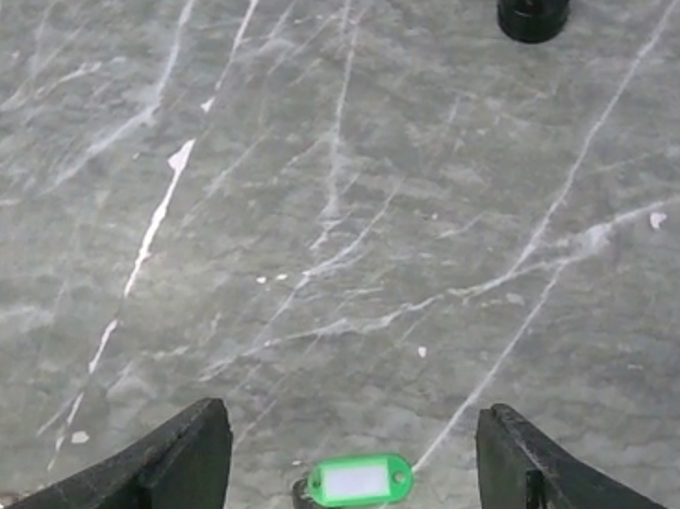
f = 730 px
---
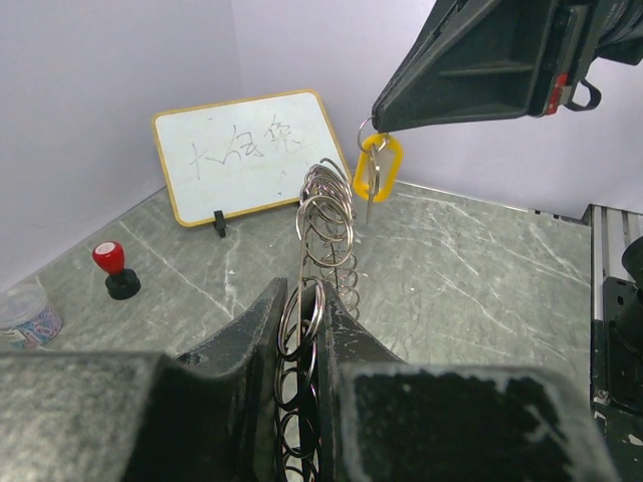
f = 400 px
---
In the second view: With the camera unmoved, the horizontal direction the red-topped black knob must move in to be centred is right.
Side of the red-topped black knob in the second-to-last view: right.
